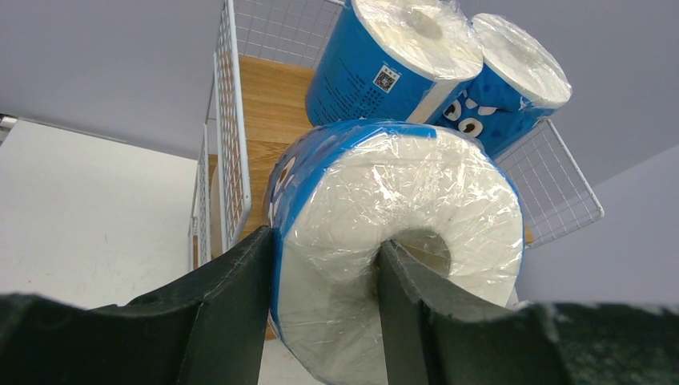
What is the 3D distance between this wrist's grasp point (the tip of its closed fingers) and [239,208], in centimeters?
5.4

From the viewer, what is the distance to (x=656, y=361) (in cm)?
3.0

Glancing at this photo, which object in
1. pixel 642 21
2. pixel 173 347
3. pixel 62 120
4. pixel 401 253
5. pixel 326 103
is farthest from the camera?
pixel 62 120

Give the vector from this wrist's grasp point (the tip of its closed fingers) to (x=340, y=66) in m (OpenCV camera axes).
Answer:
(0.007, -0.111, 0.100)

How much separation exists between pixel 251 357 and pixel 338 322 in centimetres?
3.6

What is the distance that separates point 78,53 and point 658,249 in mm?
1060

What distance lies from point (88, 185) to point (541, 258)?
1.012 m

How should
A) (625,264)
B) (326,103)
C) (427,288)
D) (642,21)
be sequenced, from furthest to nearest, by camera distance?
(625,264), (642,21), (326,103), (427,288)

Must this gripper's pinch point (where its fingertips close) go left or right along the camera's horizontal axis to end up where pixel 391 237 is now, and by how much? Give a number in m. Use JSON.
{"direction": "right", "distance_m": 0.025}

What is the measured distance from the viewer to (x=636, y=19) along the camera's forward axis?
1.528 feet

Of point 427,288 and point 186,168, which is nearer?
point 427,288

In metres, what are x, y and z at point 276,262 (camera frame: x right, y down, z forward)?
(-0.022, 0.024, 0.125)

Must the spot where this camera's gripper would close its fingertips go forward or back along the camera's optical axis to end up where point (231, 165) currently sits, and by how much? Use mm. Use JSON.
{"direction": "forward", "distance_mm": 47}

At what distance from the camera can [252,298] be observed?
0.341 ft

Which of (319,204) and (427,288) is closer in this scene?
(427,288)

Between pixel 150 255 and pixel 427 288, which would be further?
pixel 150 255

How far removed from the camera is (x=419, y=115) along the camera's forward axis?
0.252 m

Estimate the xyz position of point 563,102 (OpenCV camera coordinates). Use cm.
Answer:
(18.7, -7.8, 28.3)

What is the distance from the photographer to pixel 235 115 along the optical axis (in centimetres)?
19.1

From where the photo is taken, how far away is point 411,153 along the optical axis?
0.121m

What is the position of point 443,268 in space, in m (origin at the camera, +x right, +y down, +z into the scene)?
(0.042, 0.028, 0.138)

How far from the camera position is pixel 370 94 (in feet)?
0.791

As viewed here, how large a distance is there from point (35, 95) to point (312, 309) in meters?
0.691

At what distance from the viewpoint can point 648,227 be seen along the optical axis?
684 mm

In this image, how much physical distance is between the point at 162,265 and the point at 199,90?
29.9 cm

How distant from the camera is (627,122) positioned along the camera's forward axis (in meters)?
0.622

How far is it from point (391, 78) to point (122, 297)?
1.764 ft
